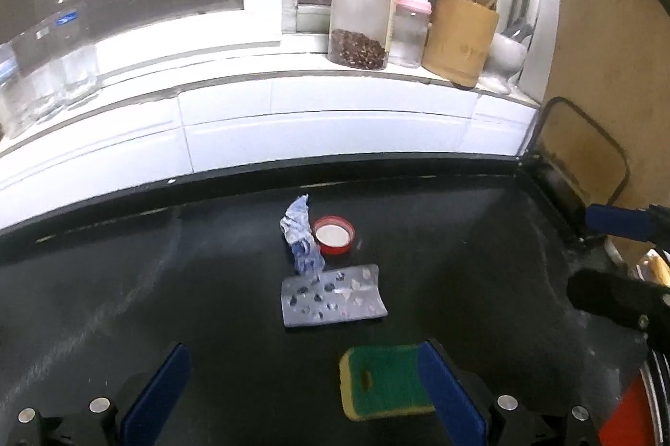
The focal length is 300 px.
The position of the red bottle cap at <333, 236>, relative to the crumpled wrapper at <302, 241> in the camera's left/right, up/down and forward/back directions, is 0.039 metres right, 0.008 metres up and 0.027 metres forward.
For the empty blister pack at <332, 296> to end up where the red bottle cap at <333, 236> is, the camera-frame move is 0.006 metres right, 0.068 metres up and 0.048 metres forward.
